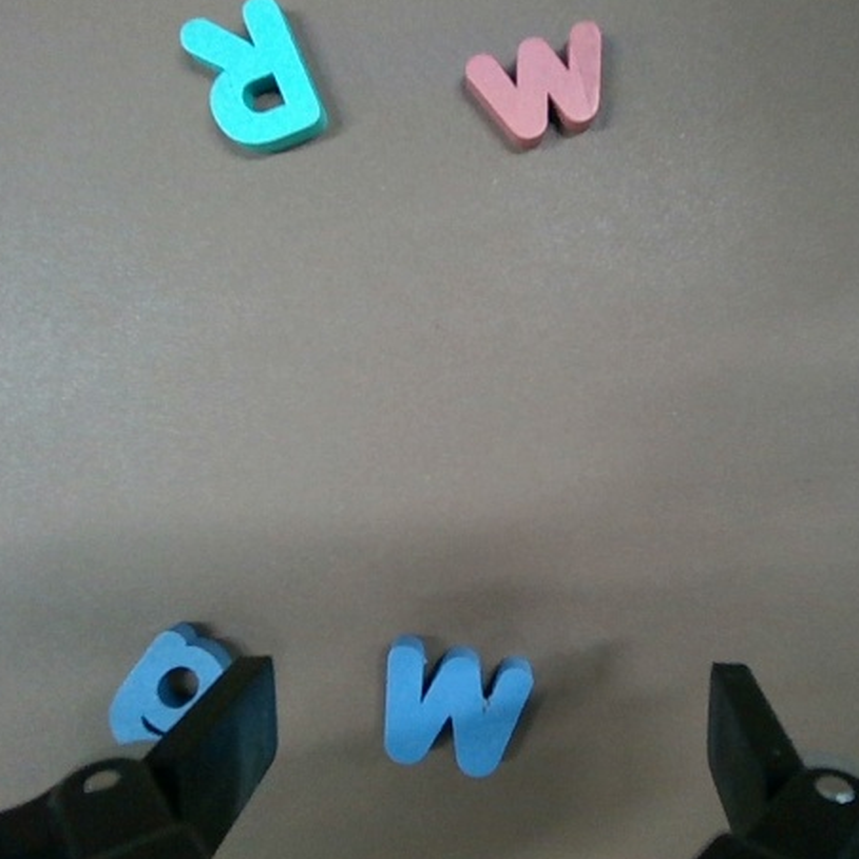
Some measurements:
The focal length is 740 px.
Which direction along the image's vertical axis must the gripper shift to point at the teal letter seen at [253, 65]? Answer: up
Checking alignment with the teal letter seen at [253, 65]: does the arm go left or right? Answer: left
In a straight line, how far is the pink letter seen at [519, 107] from the fingertips? Answer: 142mm
